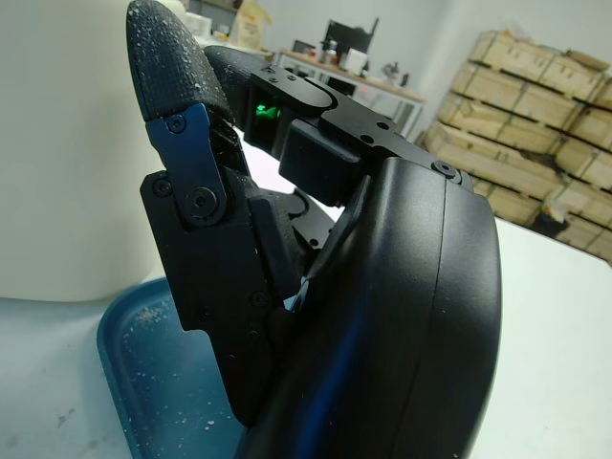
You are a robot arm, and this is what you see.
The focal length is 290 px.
Depth of pixel x=451, y=104 from the viewer? Give it in meters.
2.97 meters
Depth of pixel x=586, y=185 from the viewer? Give it in meters.
2.49 meters
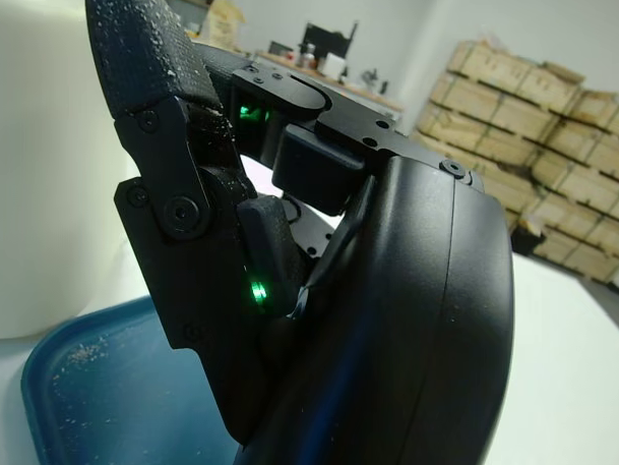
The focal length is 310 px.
Depth of pixel x=224, y=19 from the viewer? Give it in meters.
1.78 meters
Depth of pixel x=587, y=182 from the viewer? Give it in meters.
2.69 meters
